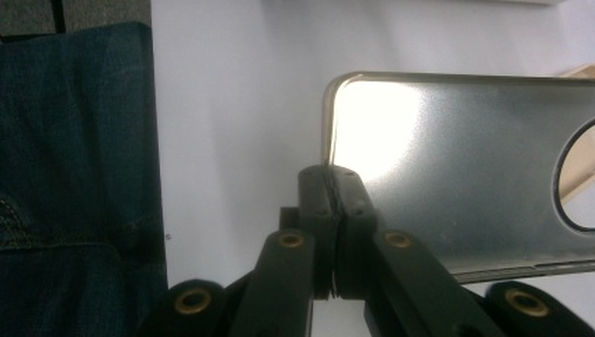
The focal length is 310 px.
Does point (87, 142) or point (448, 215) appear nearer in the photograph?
point (448, 215)

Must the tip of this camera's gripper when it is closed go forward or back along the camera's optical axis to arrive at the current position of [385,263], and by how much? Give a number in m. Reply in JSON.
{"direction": "back", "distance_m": 0.047}

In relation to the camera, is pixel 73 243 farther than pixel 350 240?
Yes

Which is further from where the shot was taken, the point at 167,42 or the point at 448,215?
the point at 167,42

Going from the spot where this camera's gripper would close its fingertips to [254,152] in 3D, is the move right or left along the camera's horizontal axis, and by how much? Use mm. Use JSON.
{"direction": "left", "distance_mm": 35}

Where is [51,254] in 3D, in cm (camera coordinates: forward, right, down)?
(18.6, -15.0, 5.3)

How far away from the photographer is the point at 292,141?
200mm

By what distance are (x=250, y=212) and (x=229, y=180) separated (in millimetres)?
23

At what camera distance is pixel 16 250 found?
0.549ft

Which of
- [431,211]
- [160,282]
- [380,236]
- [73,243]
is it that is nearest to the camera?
[380,236]

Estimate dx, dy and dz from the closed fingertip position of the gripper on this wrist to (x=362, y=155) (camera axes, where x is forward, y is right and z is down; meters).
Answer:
(0.009, 0.018, -0.014)

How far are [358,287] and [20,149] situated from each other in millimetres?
232

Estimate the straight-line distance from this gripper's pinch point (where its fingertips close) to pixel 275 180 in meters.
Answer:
0.082

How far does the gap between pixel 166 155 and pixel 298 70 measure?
0.344 ft

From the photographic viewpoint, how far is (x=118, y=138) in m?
0.229

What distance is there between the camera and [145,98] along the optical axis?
23.3cm

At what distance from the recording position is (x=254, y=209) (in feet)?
0.604

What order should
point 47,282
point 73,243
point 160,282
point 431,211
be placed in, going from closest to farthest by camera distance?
point 431,211 < point 47,282 < point 73,243 < point 160,282

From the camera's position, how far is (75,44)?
232mm

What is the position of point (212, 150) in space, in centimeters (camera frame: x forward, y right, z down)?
(18.8, -5.1, -1.1)

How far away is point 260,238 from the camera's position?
7.10 inches

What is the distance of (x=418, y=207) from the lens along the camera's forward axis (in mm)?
129

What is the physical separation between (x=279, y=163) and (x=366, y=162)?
0.268ft

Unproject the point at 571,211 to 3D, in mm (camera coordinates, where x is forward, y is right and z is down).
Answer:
(232, 212, 32)

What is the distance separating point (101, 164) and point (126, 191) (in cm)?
2.6

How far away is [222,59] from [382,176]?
5.49 inches

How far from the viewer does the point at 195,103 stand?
7.59 inches
